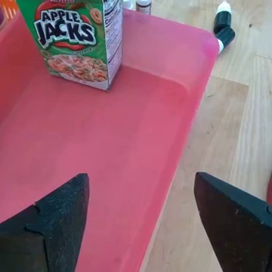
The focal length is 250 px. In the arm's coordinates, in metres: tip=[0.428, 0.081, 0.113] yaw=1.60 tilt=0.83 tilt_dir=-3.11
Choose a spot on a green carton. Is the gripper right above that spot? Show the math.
Green carton: at (78, 38)
Spot straight below the gripper: (131, 222)
Error right in the picture ≈ -0.044 m
Error up in the picture ≈ 0.141 m
Picture right, in the arm's axes = (cos(yaw), sin(yaw)) = (cos(1.60), sin(1.60)) = (-0.029, 1.000)
Picture up, in the arm's axes = (-sin(yaw), cos(yaw)) = (-1.000, -0.029)
Move = error right × picture right + error up × picture up = -0.044 × (-0.029, 1.000) + 0.141 × (-1.000, -0.029) = (-0.140, -0.048) m
Goal = tip + move = (0.428, 0.081) + (-0.140, -0.048) = (0.288, 0.033) m
Distance to move = √((-0.140)² + (-0.048)²) = 0.148 m
Lined up (within 0.02 m)? 0.148 ≥ 0.02, so no
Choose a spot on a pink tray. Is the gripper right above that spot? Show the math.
Pink tray: at (100, 143)
Spot straight below the gripper: (131, 222)
Error right in the picture ≈ -0.028 m
Error up in the picture ≈ 0.075 m
Picture right, in the arm's axes = (cos(yaw), sin(yaw)) = (cos(1.60), sin(1.60)) = (-0.029, 1.000)
Picture up, in the arm's axes = (-sin(yaw), cos(yaw)) = (-1.000, -0.029)
Move = error right × picture right + error up × picture up = -0.028 × (-0.029, 1.000) + 0.075 × (-1.000, -0.029) = (-0.074, -0.030) m
Goal = tip + move = (0.428, 0.081) + (-0.074, -0.030) = (0.354, 0.051) m
Distance to move = √((-0.074)² + (-0.030)²) = 0.080 m
Lined up (within 0.02 m)? 0.080 ≥ 0.02, so no
